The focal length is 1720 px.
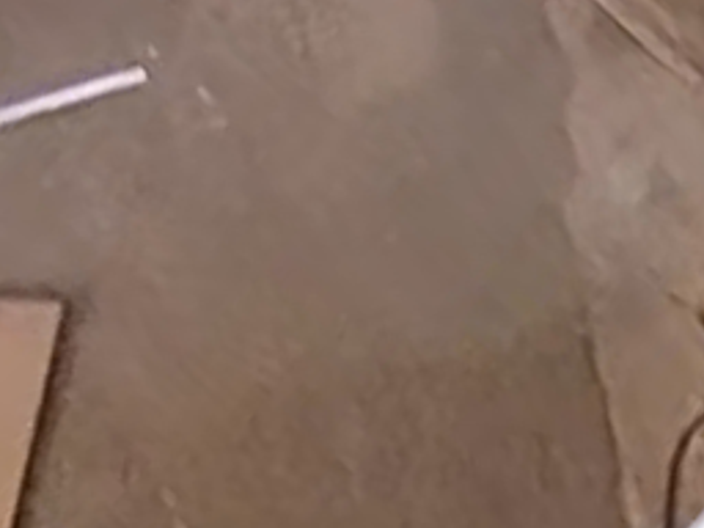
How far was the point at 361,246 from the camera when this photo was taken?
1.841 meters

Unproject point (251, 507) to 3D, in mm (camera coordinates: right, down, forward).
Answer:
(-95, 233, 1683)

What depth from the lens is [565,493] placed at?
5.493 feet

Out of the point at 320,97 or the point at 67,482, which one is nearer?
the point at 67,482

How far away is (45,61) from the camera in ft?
6.638

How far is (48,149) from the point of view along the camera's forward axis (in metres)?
1.946

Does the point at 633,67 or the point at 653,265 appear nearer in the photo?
the point at 653,265

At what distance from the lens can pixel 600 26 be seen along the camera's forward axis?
2.079m

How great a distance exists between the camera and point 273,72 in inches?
78.64

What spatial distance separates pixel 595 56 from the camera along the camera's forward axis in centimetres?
203.2

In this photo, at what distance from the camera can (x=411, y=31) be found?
80.00 inches

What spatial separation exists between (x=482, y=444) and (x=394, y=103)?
0.449m

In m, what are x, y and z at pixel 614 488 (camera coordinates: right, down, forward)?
(0.255, 0.217, 1.669)

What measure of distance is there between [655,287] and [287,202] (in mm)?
412

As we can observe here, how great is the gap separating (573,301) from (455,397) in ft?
0.549

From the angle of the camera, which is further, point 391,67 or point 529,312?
point 391,67

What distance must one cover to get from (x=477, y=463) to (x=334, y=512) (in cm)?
14.8

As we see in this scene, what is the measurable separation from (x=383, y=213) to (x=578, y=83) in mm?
311

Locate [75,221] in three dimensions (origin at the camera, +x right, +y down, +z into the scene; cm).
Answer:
(-29.8, -4.7, 188.4)

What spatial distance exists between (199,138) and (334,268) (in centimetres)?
23.9

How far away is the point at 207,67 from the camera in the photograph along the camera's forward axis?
2.005m
